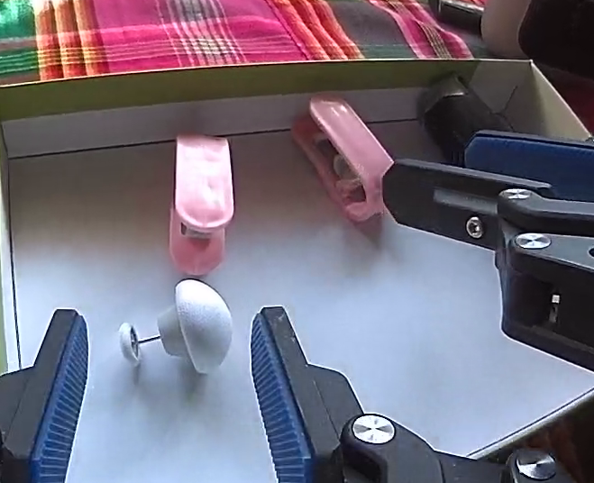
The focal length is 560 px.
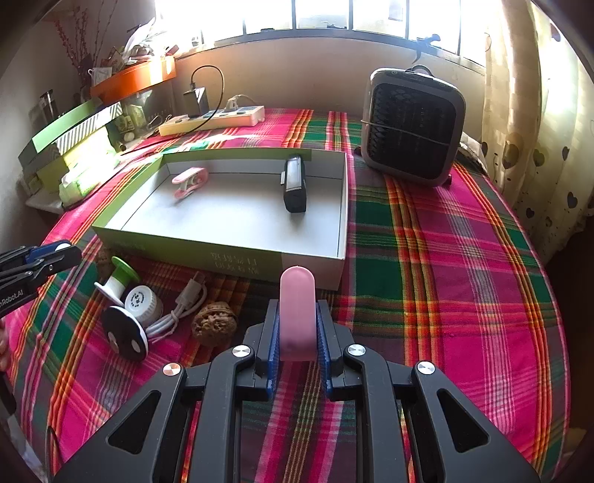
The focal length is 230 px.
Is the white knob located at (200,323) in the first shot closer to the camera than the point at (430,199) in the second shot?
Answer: Yes
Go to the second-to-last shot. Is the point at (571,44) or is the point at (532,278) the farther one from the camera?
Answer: The point at (571,44)
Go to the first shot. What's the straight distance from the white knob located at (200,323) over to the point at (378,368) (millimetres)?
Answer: 66 mm
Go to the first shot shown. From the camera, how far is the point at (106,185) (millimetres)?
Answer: 186 mm
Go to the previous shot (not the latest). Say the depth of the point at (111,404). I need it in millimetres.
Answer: 146 mm
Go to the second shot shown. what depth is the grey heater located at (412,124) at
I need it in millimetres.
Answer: 195 mm
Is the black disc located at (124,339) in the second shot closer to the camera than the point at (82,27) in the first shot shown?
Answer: Yes
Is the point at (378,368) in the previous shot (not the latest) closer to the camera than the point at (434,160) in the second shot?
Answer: Yes
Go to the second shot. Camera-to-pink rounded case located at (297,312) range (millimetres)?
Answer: 106 mm
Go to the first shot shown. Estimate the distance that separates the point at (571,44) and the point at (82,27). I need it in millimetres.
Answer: 270 mm
